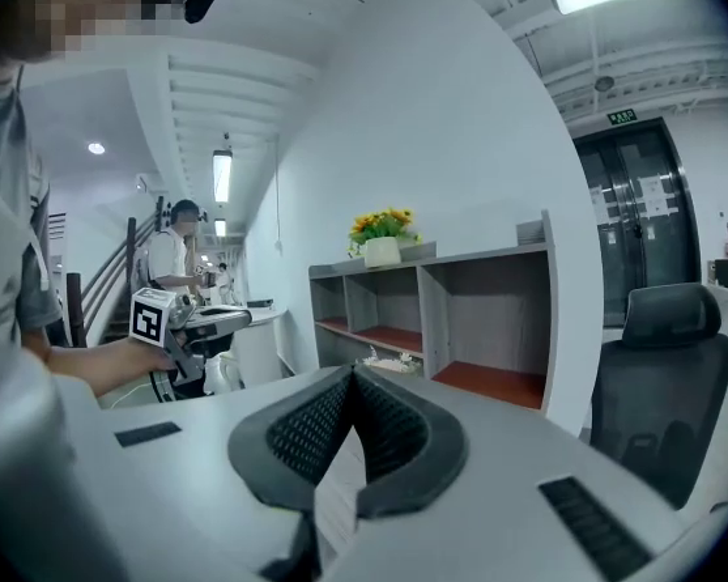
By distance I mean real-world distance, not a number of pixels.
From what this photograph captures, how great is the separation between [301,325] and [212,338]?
1.247 meters

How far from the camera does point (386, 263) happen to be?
0.498 meters

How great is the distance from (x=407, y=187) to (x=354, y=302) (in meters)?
0.413

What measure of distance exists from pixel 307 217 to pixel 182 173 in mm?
2330

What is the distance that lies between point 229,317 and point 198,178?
3.174 metres

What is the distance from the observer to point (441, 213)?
47.4 centimetres

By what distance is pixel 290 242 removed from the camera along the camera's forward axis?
4.818ft

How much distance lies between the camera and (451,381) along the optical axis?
0.406m

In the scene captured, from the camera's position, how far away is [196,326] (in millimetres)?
238

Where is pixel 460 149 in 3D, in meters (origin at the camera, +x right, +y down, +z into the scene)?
(0.245, -0.344, 0.392)

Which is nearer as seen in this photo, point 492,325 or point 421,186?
point 492,325

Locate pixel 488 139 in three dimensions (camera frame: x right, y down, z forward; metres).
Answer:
(0.290, -0.339, 0.334)

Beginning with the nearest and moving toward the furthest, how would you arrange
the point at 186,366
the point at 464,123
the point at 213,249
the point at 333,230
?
1. the point at 186,366
2. the point at 464,123
3. the point at 333,230
4. the point at 213,249

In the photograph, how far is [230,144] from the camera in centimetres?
157.0

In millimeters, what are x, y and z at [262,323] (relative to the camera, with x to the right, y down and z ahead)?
(-686, 231, 1242)

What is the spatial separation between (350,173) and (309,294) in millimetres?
803

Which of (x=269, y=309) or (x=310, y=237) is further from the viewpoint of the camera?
(x=269, y=309)

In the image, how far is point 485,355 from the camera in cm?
43.2

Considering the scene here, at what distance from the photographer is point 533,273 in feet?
1.079

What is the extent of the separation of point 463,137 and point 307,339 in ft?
4.631

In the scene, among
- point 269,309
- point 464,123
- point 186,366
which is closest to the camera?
point 186,366

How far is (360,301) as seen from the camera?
2.282 ft

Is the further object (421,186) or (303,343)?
(303,343)
